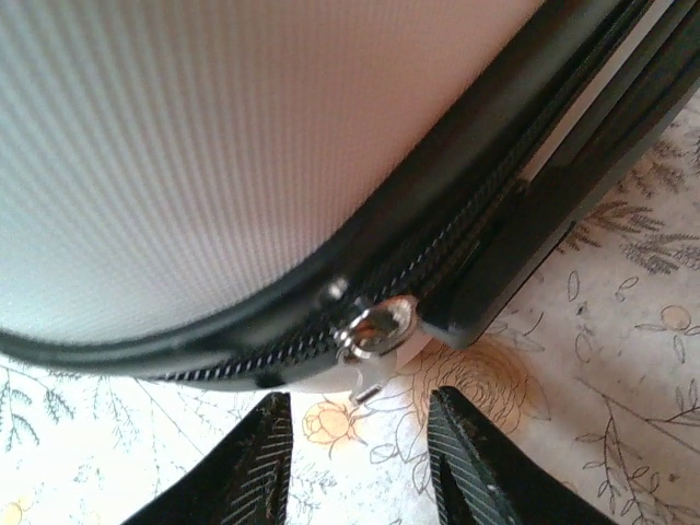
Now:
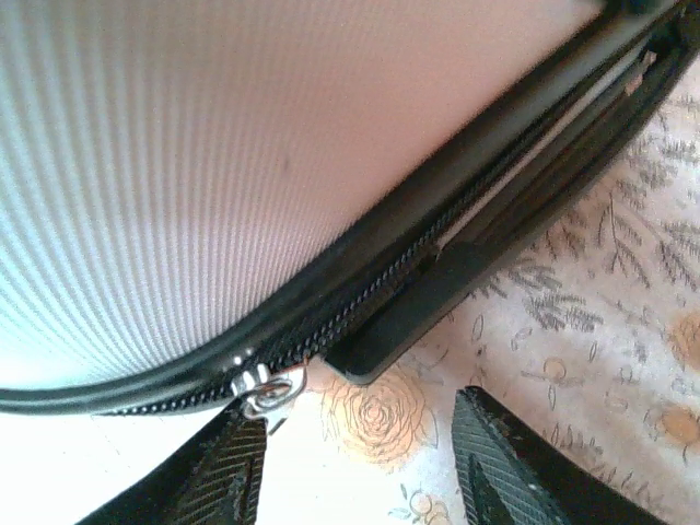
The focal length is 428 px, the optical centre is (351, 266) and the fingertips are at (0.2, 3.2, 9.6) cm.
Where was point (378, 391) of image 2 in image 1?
[473, 366]
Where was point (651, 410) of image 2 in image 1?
out of view
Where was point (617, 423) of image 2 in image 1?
out of view
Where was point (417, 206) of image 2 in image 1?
[514, 89]
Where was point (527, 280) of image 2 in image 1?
[621, 225]
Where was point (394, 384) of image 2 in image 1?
[489, 356]
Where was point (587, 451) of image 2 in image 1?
out of view
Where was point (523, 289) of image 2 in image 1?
[618, 235]
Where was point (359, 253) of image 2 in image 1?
[456, 149]
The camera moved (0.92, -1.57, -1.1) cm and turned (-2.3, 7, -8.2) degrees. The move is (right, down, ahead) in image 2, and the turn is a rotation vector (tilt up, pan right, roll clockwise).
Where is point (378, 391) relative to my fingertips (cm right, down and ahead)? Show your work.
Same point in image 1: (473, 366)
Lens distortion: small
Corrected for the turn = (473, 366) rotated by (2.3, -7, 8.2) degrees = (404, 358)
Shift in y = 358 − 391 = -33 px
Pixels from centre = 358 − 266 = 92 px
Depth = (focal length × move down − pixels from centre × move ahead) / shift = (428 × (-1.57) − 92 × (-1.1)) / (-33) = (-671.96 − (-101.2)) / (-33) = -570.76 / (-33) = 17.3 cm
Right of the camera = (x − centre x) × depth / focal length = (378 − 351) × 17.3 / 428 = 1.1 cm
Down from the camera = (y − centre y) × depth / focal length = (391 − 266) × 17.3 / 428 = 5.1 cm
From the fingertips = (right, down, depth) − fingertips = (1.1, 5.1, 17.3) − (0.2, 3.2, 9.6) = (0.9, 1.9, 7.7) cm
Is that point where the fingertips would close? no
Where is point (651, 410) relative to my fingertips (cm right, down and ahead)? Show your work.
Same point in image 1: out of view, so can't triangulate
Depth by eye ≈ 16.6 cm
Right of the camera ≈ 11.8 cm
Down from the camera ≈ 5.7 cm
From the fingertips = (right, down, depth) − fingertips = (11.8, 5.7, 16.6) − (0.2, 3.2, 9.6) = (11.6, 2.5, 7.0) cm
Is that point where the fingertips would close? no
